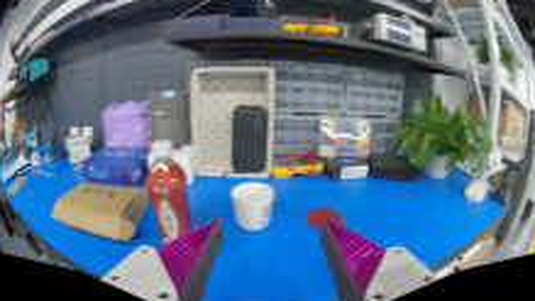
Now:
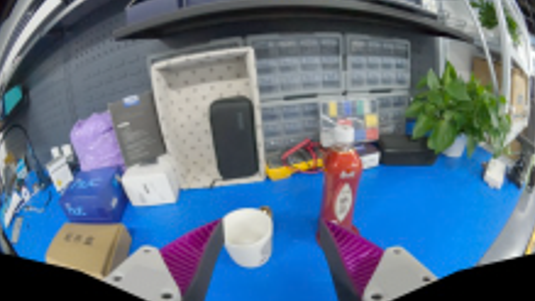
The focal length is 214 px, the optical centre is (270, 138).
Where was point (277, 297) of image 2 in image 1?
[269, 253]
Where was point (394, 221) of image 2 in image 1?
[373, 215]
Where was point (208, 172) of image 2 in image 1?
[222, 165]
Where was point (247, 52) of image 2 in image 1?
[269, 72]
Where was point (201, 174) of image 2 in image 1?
[216, 166]
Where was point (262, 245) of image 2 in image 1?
[263, 206]
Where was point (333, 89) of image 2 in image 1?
[333, 111]
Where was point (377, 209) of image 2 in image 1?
[359, 205]
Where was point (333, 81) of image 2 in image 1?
[334, 105]
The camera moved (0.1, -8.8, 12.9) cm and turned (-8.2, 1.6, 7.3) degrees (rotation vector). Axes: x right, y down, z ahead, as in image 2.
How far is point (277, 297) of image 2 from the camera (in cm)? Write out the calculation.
Match in image 1: (269, 253)
Lens distortion: too large to triangulate
Depth ≈ 27.0 cm
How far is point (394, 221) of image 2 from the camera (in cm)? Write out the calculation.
Match in image 1: (373, 215)
Lens distortion: too large to triangulate
Depth ≈ 38.1 cm
